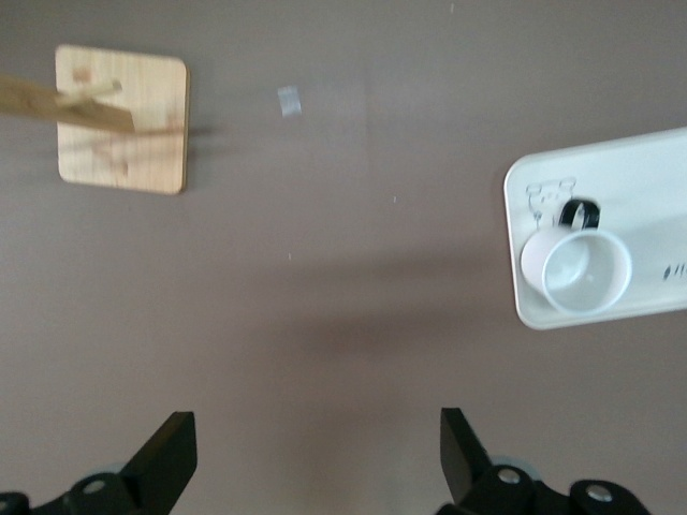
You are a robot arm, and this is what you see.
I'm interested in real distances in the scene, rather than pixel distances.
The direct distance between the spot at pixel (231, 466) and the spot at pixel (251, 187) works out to 40.0 centimetres.
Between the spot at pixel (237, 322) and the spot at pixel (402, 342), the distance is 22.2 centimetres.
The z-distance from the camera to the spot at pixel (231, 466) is 59.9 centimetres.
